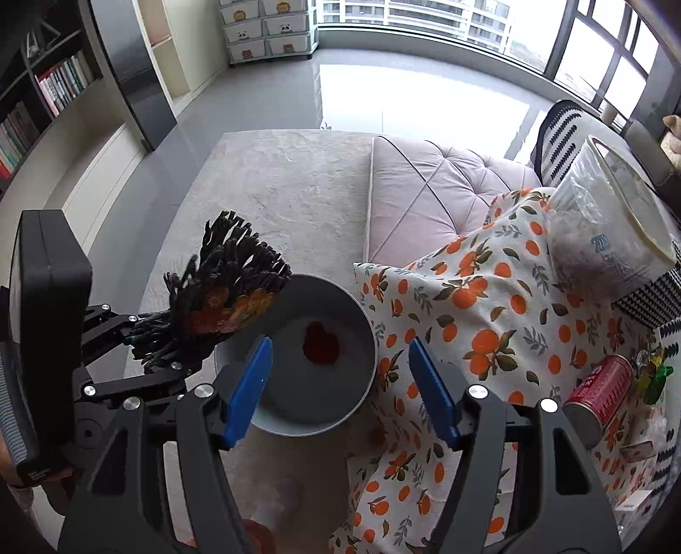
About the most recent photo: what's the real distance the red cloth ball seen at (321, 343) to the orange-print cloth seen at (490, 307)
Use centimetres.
40.5 cm.
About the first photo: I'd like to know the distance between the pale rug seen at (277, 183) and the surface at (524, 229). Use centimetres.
75.5 cm.
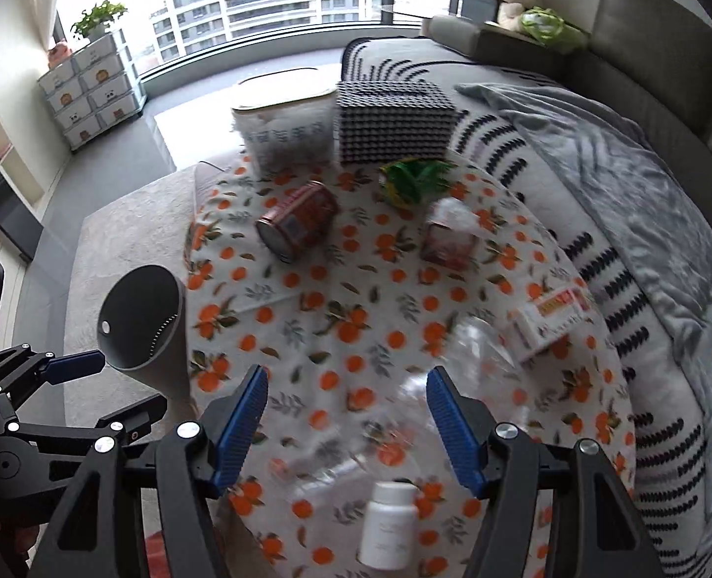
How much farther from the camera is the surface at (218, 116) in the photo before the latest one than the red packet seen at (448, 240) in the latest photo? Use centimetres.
77.7 cm.
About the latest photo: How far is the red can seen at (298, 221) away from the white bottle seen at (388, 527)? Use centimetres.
32.1 cm.
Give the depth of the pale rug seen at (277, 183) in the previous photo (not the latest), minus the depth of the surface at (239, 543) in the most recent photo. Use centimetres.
35.1 cm.
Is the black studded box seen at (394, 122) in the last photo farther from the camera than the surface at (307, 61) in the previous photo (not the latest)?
No.
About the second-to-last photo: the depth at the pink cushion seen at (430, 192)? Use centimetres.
66.4 cm.
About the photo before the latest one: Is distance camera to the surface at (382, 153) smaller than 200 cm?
Yes.
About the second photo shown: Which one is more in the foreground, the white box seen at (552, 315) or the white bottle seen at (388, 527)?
The white bottle.
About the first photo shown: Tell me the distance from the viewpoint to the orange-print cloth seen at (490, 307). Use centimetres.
22.3 cm.
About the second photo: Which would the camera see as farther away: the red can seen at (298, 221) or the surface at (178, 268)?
The surface at (178, 268).
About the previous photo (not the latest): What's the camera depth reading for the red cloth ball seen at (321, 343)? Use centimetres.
56.2 cm.
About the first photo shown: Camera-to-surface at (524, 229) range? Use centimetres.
26.0 cm.
